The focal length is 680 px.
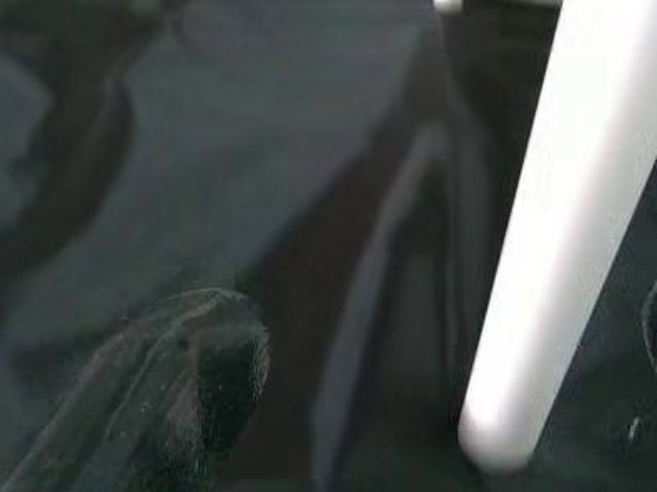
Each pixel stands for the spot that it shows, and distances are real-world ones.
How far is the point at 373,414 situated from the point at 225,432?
0.384ft

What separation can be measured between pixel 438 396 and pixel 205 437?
134mm

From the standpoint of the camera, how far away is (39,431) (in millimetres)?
66

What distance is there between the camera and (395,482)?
0.586ft

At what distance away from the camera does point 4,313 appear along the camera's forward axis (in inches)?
9.34

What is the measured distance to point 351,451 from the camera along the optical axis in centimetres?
18.7

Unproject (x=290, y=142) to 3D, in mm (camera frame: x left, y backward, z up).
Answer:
(19, -351, 54)

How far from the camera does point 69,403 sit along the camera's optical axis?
0.069 metres

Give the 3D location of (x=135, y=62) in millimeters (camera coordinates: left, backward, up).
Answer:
(120, -433, 115)

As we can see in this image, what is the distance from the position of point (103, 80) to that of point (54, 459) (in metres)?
0.376

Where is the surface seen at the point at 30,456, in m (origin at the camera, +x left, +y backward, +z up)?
(0.027, -0.063, -0.019)

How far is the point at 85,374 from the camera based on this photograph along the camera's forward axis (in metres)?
0.072

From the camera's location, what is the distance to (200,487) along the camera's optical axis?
80 mm

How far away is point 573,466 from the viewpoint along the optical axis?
18.1 centimetres

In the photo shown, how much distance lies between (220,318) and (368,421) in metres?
0.119

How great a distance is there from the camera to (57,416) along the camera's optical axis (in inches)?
2.66
